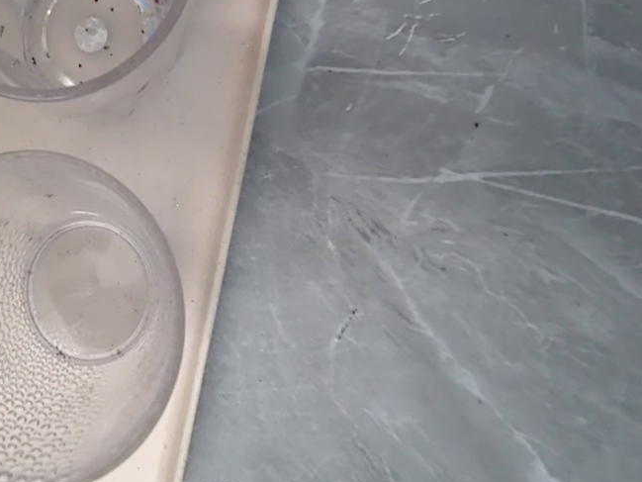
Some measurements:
Query: How far does the tabletop at 619,84 lie from the point of view of this shot? No need to be exact. Spell it out.
Result: eleven inches
Query: Please report the distance between the lens and the surface at 116,453. No need to be exact. Spell it out.
Result: six inches
Query: What is the depth value of the surface at 269,395? No need to be exact. Spell it out.
Result: ten inches
